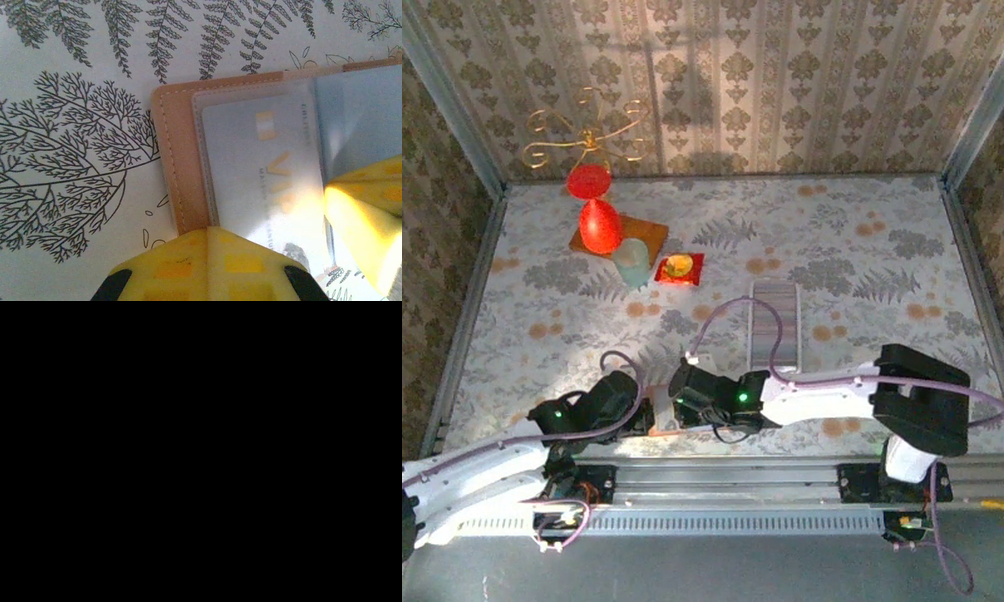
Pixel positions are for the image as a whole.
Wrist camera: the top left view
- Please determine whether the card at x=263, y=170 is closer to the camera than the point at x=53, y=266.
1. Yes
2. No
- 2
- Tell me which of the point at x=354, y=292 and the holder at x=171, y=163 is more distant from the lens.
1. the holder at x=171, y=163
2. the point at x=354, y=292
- 2
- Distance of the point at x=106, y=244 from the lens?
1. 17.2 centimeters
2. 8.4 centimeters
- 2
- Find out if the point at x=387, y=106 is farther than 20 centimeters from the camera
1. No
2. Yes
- 1
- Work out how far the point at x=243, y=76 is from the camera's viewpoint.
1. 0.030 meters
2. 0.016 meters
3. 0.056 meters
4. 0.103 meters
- 4
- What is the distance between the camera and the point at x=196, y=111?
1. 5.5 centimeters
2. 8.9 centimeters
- 2
